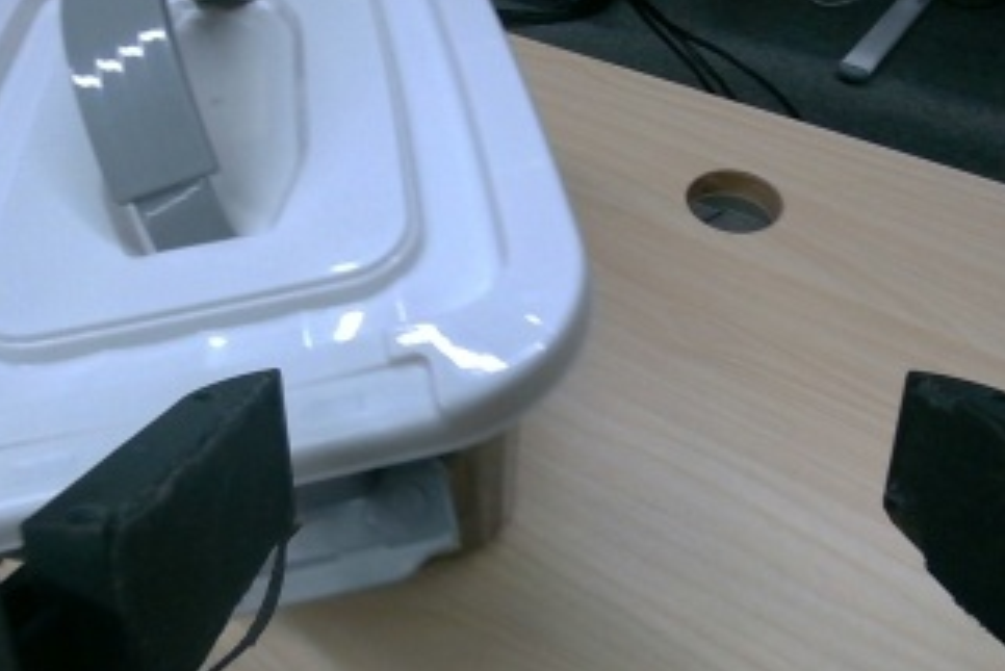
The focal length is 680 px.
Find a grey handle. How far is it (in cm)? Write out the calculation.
Location: (138, 120)
Edge pixels: (84, 127), (188, 95)
Size in pixels = sqrt((188 - 84)**2 + (127 - 95)**2) = 109 px
Physical size ~ 2.3 cm
Depth = focal length * physical size / size in pixels = 680 * 2.3 / 109 = 14.3 cm
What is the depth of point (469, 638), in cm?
22.8
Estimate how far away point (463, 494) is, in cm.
21.5
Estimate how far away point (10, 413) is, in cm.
13.2
